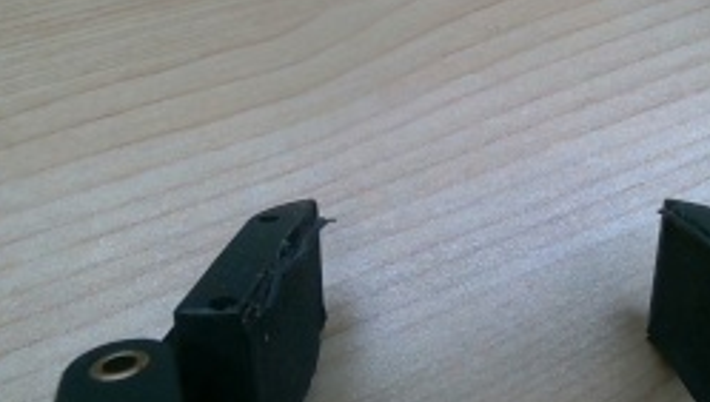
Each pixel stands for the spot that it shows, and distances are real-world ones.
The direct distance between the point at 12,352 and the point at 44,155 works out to 0.04 m.
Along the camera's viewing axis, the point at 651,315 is 0.10 m out.
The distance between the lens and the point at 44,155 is 0.14 m.
